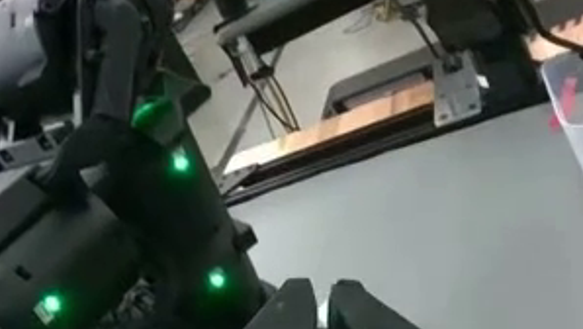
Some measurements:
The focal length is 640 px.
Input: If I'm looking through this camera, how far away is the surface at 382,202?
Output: 65.1 cm.
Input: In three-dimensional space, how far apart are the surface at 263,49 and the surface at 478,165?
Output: 51.9 cm.
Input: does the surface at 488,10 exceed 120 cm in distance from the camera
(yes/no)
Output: No.
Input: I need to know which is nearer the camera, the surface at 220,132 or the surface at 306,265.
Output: The surface at 306,265.
